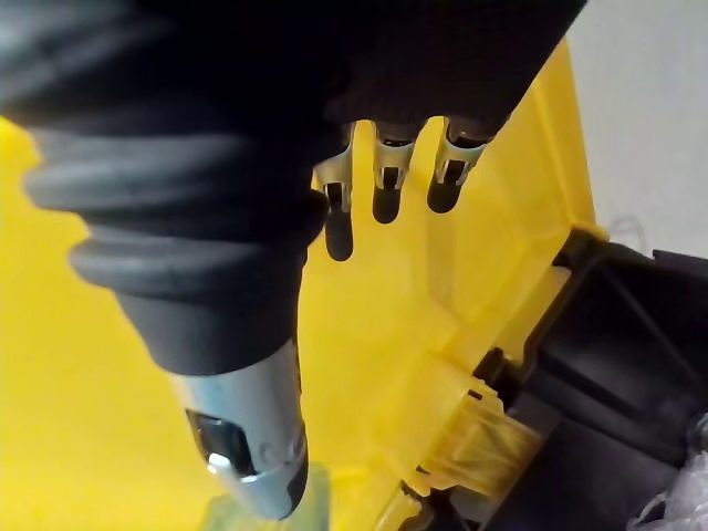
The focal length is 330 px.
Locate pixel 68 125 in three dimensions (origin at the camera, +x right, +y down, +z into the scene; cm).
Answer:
(-3.3, -1.8, 3.9)

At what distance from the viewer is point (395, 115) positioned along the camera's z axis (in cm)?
6.5

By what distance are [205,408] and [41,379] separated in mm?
133

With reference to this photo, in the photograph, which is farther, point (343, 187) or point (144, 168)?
point (343, 187)

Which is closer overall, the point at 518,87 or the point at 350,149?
the point at 518,87

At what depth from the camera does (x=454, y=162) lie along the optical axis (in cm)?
13.0

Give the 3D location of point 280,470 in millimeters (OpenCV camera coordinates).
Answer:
(-12, 37, 65)

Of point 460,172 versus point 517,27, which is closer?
point 517,27

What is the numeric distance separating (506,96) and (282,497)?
0.090 metres

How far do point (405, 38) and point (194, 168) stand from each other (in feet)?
0.109

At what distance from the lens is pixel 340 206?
0.475ft

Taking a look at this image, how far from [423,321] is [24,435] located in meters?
0.219

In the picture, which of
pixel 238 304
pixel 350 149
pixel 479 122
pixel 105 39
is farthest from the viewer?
pixel 350 149

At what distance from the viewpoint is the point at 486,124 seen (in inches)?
3.01

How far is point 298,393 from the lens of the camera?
6.8cm

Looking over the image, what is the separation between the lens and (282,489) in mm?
67

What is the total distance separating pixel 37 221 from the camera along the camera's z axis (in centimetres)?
13.1

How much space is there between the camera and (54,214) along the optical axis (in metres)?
0.132

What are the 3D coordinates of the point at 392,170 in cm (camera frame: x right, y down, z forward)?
(2.0, -4.4, 13.8)

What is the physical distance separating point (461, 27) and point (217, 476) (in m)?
0.083

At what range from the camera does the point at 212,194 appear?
0.149ft

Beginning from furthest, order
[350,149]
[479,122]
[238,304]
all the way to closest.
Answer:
[350,149] → [479,122] → [238,304]
